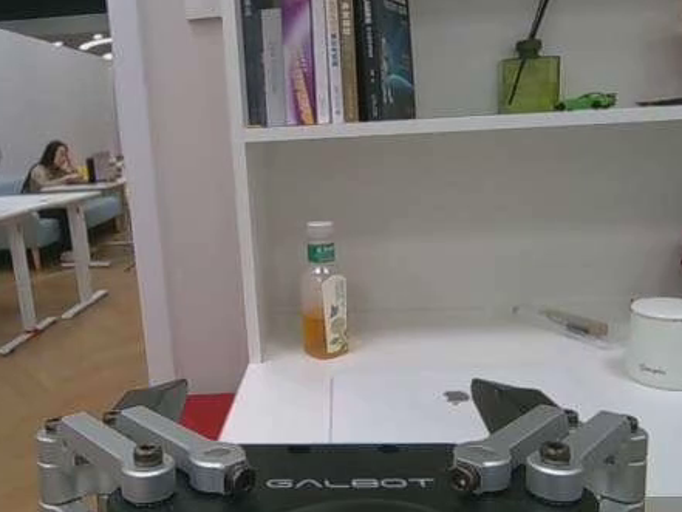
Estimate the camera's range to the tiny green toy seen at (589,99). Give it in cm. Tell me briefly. The camera is 76.3 cm from the tiny green toy seen at (589,99).
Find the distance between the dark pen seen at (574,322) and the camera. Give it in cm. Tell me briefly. Roughly 94.0 cm.
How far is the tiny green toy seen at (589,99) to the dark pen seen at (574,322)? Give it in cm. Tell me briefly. Straight line: 34.4 cm.
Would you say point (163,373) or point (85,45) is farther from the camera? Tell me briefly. That's point (85,45).
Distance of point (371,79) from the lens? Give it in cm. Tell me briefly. Somewhere near 81.6 cm.
